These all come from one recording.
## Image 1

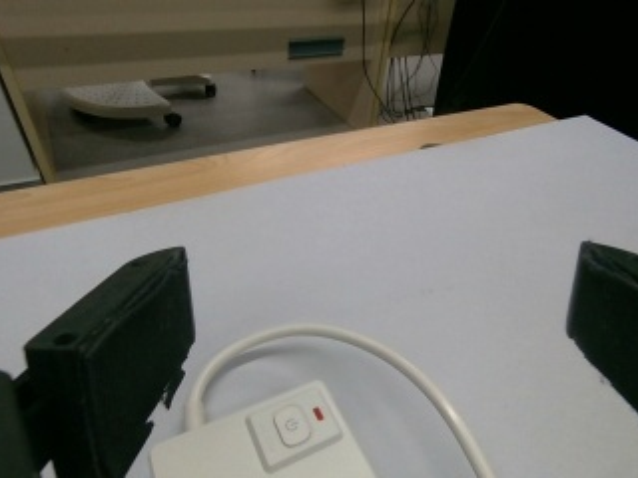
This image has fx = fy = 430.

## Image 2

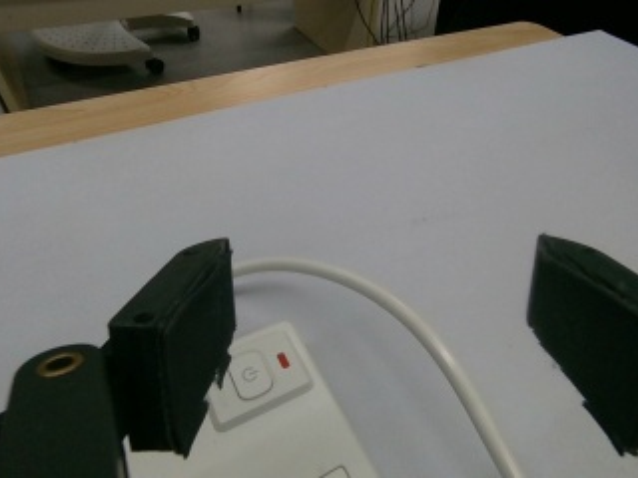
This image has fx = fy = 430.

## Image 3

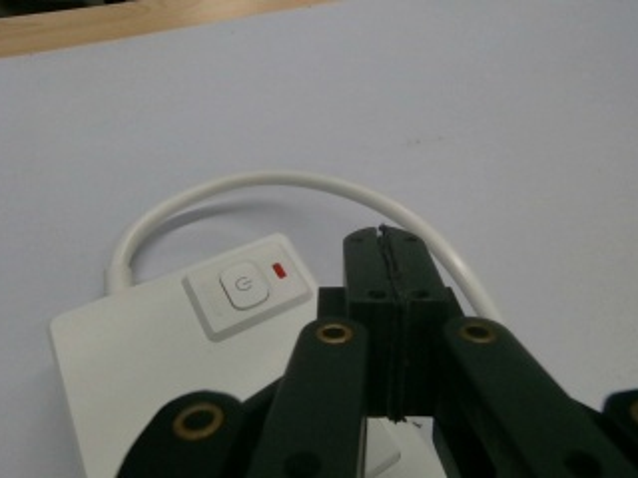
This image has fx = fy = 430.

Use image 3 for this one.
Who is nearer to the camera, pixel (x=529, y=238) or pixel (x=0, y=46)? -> Pixel (x=529, y=238).
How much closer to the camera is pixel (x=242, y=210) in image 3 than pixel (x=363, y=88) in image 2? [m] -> 0.17 m.
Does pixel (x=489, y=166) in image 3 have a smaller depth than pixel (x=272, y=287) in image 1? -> Yep.
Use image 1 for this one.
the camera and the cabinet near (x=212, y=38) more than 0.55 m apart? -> Yep.
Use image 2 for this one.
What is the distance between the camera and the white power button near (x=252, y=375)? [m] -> 0.16 m.
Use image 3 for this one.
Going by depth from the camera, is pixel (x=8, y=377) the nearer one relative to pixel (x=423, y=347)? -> Nope.
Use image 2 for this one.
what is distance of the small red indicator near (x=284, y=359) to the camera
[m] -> 0.17 m.
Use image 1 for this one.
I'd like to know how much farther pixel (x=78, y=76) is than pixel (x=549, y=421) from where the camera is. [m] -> 0.98 m.
